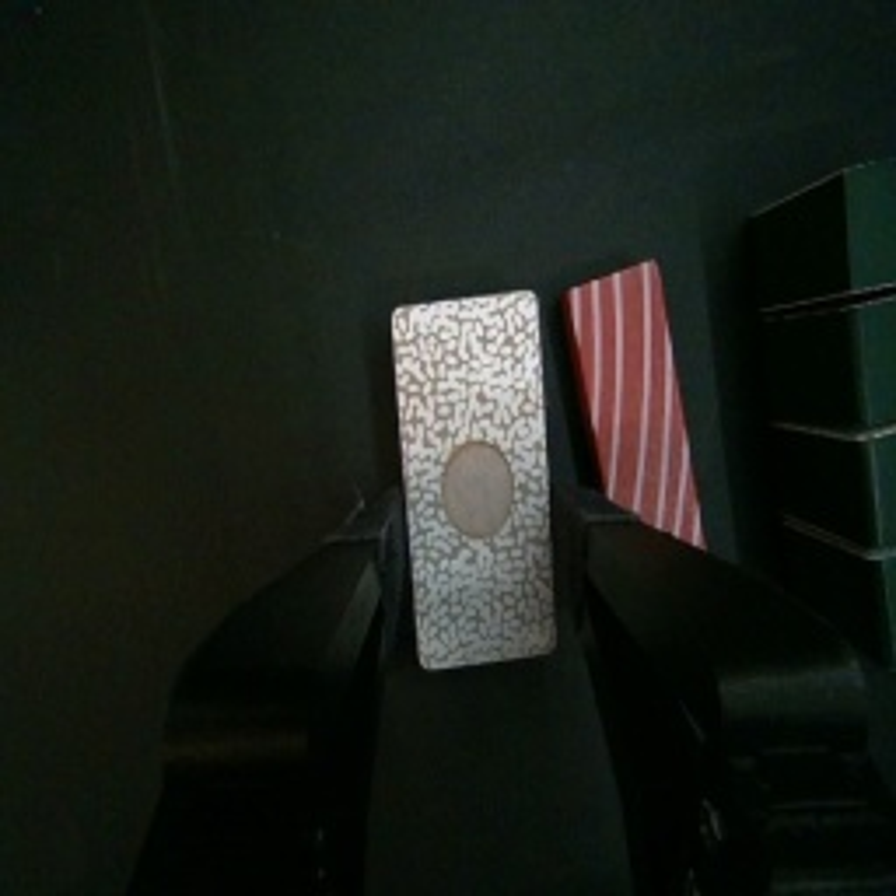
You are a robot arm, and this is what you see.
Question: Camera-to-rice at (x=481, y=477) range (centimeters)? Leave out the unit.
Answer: 13.6

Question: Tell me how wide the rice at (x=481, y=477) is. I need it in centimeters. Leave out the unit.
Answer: 3.5

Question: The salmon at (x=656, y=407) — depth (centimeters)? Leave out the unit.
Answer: 14.6

